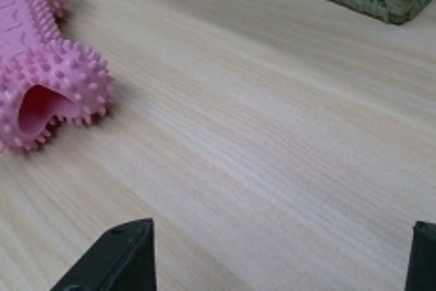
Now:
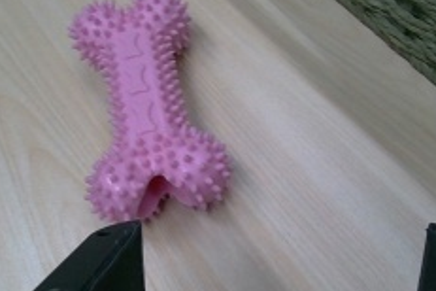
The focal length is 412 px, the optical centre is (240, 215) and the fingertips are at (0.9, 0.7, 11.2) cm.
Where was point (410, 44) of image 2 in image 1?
out of view
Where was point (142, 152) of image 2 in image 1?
[16, 67]
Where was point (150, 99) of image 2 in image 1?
[22, 31]
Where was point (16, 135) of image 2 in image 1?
out of view
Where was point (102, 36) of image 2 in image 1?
out of view
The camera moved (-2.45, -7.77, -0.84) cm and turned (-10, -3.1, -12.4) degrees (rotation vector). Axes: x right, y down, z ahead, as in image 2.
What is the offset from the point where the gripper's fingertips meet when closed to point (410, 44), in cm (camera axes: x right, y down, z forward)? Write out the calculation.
Match in image 1: out of view, so can't triangulate
Depth ≈ 18.8 cm
Right of the camera = (x - centre x) * depth / focal length = (410 - 240) * 18.8 / 412 = 7.8 cm
Down from the camera = (y - centre y) * depth / focal length = (44 - 215) * 18.8 / 412 = -7.8 cm
Offset = (right, down, depth) - fingertips = (7.8, -7.8, 18.8) - (0.9, 0.7, 11.2) = (6.9, -8.5, 7.6) cm
If I closed now, would that point be between the fingertips? no
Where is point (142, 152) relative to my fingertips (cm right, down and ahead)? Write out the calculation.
Match in image 1: (16, 67)
Lens distortion: small
With the camera's turn undone = (16, 67) rotated by (10, 3.1, 12.4) degrees = (72, -62)
Parallax in y = -62 - 152 = -214 px
Pixels from centre = -62 - 215 = -277 px
Depth = (focal length * move down - pixels from centre * move ahead) / parallax = (412 * (-7.77) - (-277) * (-0.84)) / (-214) = (-3201.24 - 232.68) / (-214) = -3433.92 / (-214) = 16.0 cm
Right of the camera = (x - centre x) * depth / focal length = (142 - 240) * 16.0 / 412 = -3.8 cm
Down from the camera = (y - centre y) * depth / focal length = (152 - 215) * 16.0 / 412 = -2.4 cm
Offset = (right, down, depth) - fingertips = (-3.8, -2.4, 16.0) - (0.9, 0.7, 11.2) = (-4.7, -3.1, 4.8) cm
If I closed now, would that point be between the fingertips? no
